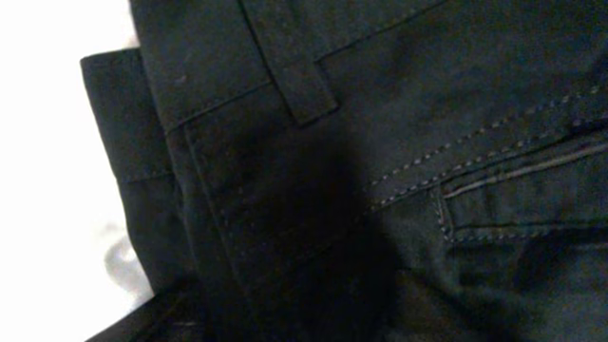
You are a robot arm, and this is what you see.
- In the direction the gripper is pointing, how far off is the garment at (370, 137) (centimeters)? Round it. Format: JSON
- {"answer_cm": 1}
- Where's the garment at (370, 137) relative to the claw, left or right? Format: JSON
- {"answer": "right"}
